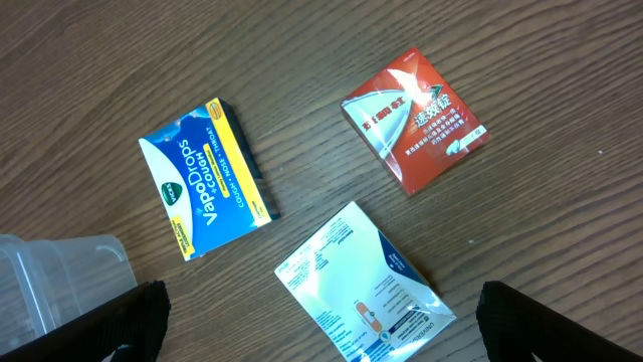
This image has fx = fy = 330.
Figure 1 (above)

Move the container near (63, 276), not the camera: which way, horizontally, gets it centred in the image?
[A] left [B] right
B
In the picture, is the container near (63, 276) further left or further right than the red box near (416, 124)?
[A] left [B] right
A
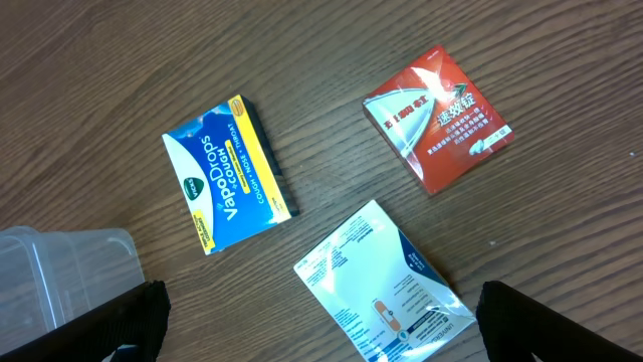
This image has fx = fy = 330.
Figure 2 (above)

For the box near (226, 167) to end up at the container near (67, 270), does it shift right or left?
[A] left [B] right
A
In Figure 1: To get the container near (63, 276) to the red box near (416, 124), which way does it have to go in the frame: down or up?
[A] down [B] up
B
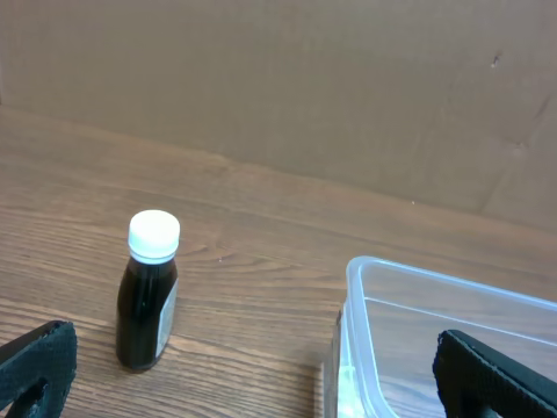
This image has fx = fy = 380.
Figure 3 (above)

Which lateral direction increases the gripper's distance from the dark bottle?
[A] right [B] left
A
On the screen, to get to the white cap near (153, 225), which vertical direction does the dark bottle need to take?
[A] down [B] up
B
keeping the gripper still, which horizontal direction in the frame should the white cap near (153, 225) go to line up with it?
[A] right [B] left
A
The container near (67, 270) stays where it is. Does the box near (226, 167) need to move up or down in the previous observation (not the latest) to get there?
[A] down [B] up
A
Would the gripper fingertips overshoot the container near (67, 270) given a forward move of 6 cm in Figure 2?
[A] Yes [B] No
B
